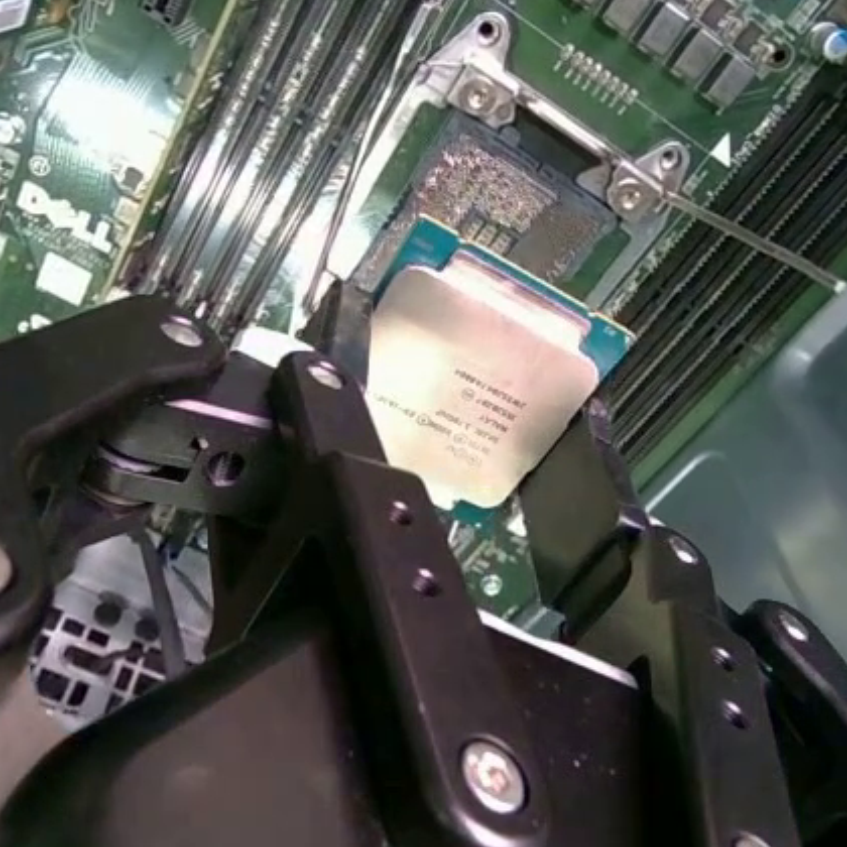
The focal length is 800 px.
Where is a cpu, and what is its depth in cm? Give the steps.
Location: (487, 386)
Edges: (371, 319), (560, 431)
Size in the image = sqrt((560 - 371)^2 + (431 - 319)^2) = 220 px
Real size ≈ 4.2 cm
Depth = focal length * real size / size in the image = 800 * 4.2 / 220 = 15.3 cm
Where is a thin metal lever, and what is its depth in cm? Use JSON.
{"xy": [755, 243], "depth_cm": 21.2}
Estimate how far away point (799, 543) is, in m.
0.195
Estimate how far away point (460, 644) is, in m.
0.073
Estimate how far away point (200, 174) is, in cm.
20.5
